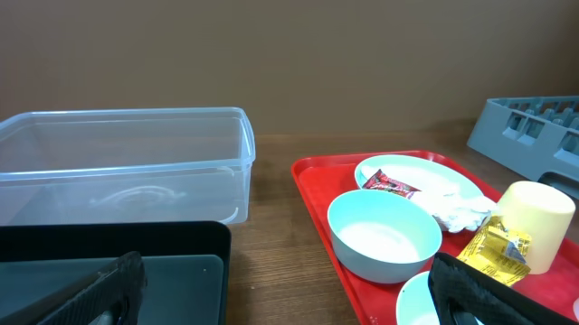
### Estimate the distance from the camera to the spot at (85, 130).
about 0.431 m

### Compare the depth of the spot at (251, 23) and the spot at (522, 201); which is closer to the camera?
the spot at (522, 201)

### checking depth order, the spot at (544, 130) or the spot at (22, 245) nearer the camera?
the spot at (22, 245)

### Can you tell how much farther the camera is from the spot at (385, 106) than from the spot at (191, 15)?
about 0.154 m

